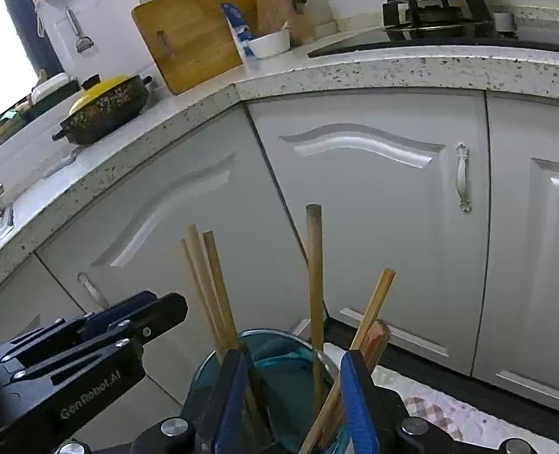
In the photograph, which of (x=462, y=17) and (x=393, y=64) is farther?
(x=462, y=17)

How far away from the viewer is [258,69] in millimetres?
662

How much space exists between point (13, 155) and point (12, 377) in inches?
38.85

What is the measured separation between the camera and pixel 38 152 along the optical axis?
83.3cm

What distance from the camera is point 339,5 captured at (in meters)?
0.938

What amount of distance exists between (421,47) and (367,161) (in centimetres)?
21.0

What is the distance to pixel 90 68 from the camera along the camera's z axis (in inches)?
35.35

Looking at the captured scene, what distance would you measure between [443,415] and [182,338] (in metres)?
0.538

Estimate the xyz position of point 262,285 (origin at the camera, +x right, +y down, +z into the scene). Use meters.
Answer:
(-0.040, 0.136, 0.804)

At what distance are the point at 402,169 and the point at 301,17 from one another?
1.998ft

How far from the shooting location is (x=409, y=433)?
6.8 cm

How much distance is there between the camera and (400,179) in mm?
528

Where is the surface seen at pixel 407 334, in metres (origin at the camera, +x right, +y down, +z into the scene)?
(0.314, 0.256, 0.782)

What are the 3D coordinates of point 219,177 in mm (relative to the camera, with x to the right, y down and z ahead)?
(-116, -97, 663)

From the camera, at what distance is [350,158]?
0.573 meters

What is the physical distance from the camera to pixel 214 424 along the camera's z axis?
0.242 feet

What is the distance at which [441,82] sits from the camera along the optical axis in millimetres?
358

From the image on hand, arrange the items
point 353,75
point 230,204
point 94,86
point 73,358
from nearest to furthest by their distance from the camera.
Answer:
point 73,358
point 353,75
point 230,204
point 94,86

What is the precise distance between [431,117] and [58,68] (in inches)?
43.07

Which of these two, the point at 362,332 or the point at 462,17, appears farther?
the point at 462,17

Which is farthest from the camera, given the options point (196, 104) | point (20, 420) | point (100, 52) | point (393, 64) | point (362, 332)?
point (100, 52)

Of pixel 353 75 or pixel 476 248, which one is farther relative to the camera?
pixel 476 248

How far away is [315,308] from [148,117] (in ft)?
2.096
